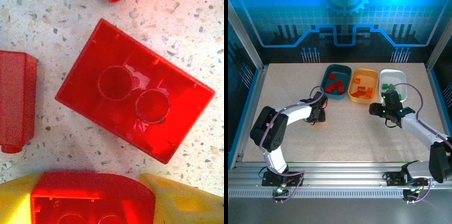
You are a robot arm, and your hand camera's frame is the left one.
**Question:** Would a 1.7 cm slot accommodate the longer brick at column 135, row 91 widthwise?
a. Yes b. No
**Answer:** b.

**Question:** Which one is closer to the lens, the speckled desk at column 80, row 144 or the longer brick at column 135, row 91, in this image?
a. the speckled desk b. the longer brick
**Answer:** b.

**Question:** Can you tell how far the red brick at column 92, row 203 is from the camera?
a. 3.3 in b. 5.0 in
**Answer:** a.

